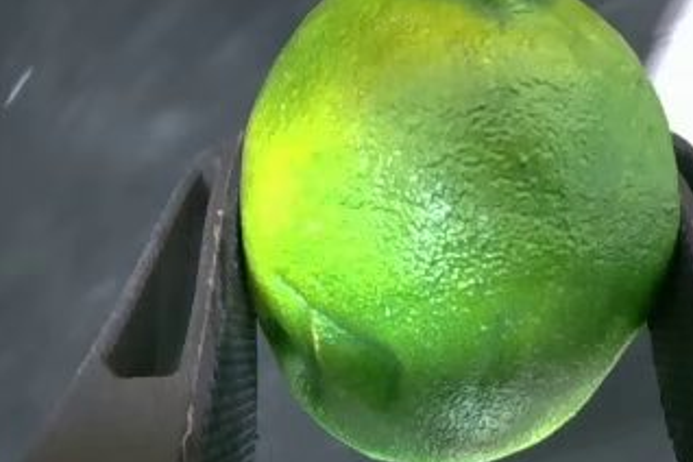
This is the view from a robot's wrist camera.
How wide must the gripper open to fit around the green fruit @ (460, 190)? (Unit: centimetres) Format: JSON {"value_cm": 5.5}
